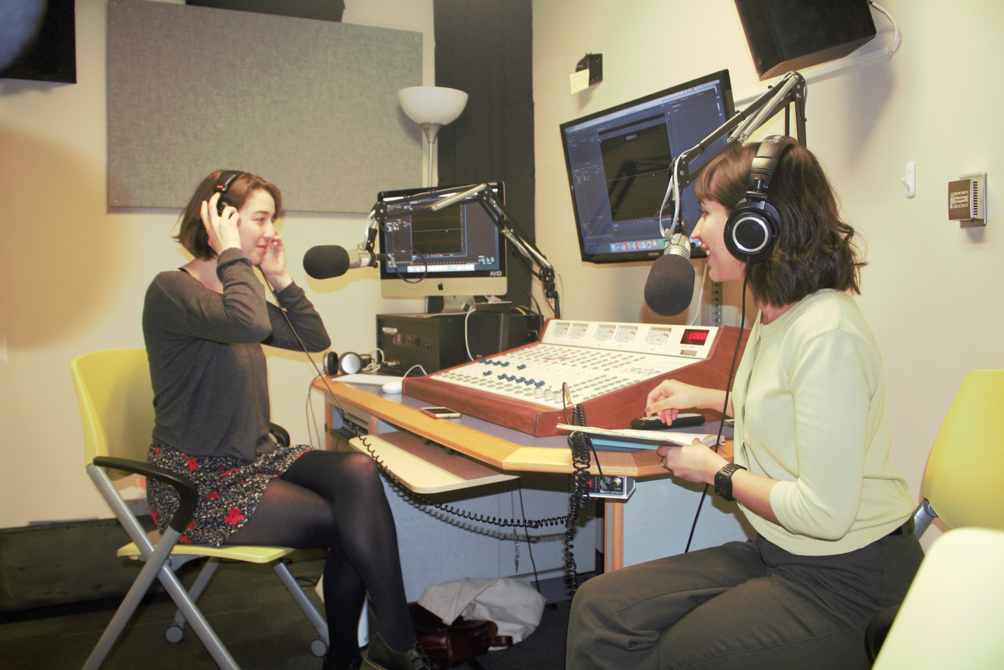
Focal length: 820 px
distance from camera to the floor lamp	2.77 meters.
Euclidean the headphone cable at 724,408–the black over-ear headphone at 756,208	0.36 meters.
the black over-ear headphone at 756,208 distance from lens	1.28 meters.
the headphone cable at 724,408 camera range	1.43 meters.
